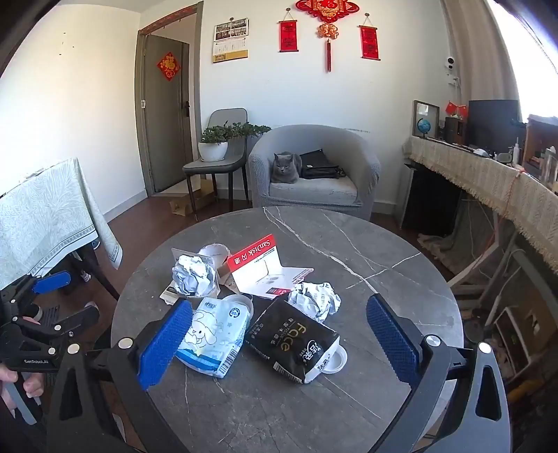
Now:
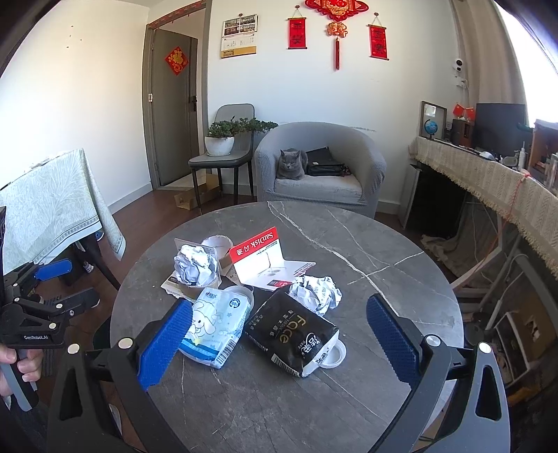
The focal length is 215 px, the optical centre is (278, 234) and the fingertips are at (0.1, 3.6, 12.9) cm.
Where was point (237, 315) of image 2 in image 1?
[237, 324]
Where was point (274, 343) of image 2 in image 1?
[276, 351]
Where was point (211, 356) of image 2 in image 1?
[213, 366]
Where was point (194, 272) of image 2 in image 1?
[193, 282]
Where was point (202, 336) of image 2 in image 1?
[203, 346]
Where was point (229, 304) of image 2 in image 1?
[229, 314]
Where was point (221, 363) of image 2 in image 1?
[224, 373]
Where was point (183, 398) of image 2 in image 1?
[188, 408]
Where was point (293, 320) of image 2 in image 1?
[293, 328]
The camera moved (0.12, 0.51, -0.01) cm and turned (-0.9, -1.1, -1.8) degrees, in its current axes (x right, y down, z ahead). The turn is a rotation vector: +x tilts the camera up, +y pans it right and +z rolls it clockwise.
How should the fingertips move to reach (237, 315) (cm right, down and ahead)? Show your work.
Same point in image 1: (237, 324)
Lens distortion: small
With the camera's turn undone = (237, 324) rotated by (0.9, 1.1, 1.8) degrees = (239, 318)
Disparity in y = 318 - 315 = 3 px, too small to triangulate
Depth by eye ≈ 18.7 cm
Right of the camera ≈ -3.8 cm
Down from the camera ≈ 7.5 cm
Offset = (right, down, depth) - fingertips = (-3.8, 7.5, 18.7) - (0.1, 3.6, 12.9) = (-3.9, 3.9, 5.8) cm
Between the fingers? no
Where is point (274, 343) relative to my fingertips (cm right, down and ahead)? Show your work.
Same point in image 1: (276, 351)
Lens distortion: too large to triangulate
Depth by eye ≈ 16.9 cm
Right of the camera ≈ -0.3 cm
Down from the camera ≈ 9.5 cm
Offset = (right, down, depth) - fingertips = (-0.3, 9.5, 16.9) - (0.1, 3.6, 12.9) = (-0.4, 5.9, 4.0) cm
Between the fingers? no
